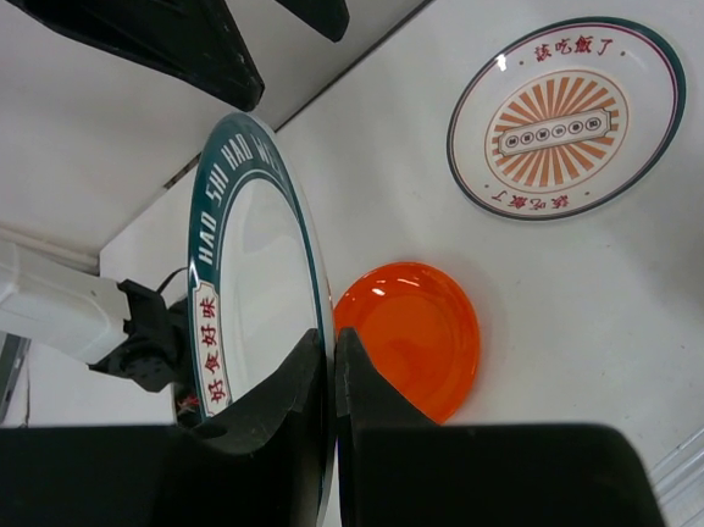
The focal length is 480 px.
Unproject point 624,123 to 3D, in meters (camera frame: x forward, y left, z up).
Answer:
(0.361, -0.204, 0.104)

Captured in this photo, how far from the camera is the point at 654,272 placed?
0.33 metres

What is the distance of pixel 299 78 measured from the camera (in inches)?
25.48

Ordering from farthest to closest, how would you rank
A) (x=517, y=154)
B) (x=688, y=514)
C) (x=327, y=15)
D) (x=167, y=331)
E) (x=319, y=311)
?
(x=167, y=331) > (x=517, y=154) > (x=688, y=514) > (x=327, y=15) > (x=319, y=311)

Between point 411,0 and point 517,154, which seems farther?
point 411,0

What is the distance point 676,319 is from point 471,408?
152 mm

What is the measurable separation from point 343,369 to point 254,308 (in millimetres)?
130

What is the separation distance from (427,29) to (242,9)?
21.3cm

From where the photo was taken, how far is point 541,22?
43.6cm

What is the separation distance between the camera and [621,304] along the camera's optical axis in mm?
330

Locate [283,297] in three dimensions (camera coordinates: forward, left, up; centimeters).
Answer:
(20.4, 2.9, -1.4)

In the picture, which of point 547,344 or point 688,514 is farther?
point 547,344

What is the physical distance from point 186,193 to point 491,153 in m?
0.45

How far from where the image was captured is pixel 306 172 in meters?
0.56

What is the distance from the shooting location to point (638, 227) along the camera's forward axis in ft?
1.11

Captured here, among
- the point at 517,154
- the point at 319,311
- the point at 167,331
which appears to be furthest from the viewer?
the point at 167,331

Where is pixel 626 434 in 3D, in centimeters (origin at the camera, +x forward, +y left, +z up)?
(30.5, -17.6, -11.0)

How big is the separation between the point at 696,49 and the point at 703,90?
37mm

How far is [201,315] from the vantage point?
0.26m

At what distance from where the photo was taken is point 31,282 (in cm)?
36.3

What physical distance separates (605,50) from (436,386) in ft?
0.98

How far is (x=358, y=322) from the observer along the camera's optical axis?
44.2 cm

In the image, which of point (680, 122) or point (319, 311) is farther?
point (680, 122)
